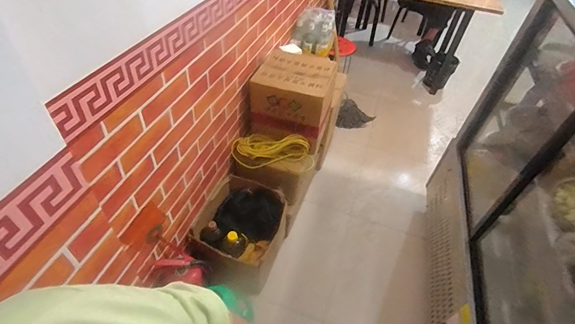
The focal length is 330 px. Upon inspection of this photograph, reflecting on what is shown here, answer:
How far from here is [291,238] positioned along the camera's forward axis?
65.46 inches

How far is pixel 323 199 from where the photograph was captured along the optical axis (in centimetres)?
183.7

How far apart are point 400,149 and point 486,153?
686mm

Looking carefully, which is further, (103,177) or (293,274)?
(293,274)

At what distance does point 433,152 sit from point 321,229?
3.267ft

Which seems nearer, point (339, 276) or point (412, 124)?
point (339, 276)

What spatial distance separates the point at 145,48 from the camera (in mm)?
741

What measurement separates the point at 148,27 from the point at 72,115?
26.2 centimetres

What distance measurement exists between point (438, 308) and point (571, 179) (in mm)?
721

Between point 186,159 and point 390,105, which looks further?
point 390,105

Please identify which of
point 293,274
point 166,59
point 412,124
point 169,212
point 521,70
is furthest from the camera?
point 412,124

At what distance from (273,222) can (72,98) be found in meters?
0.964

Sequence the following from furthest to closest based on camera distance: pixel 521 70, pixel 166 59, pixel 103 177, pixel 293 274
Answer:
pixel 293 274 → pixel 521 70 → pixel 166 59 → pixel 103 177

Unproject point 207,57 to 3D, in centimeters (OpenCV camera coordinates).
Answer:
(-25.4, -33.1, 103.2)

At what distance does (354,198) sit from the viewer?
1835mm

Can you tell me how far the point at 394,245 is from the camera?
154.7 centimetres

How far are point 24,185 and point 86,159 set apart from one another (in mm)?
263

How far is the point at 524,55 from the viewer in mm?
1212

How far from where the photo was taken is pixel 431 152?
7.123 ft

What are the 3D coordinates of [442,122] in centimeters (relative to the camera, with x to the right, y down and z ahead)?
(114.1, -29.2, 244.7)

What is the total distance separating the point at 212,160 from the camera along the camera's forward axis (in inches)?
51.50

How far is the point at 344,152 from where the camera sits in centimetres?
209.9

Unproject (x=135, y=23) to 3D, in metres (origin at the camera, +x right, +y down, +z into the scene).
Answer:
(-0.321, -0.292, 0.682)
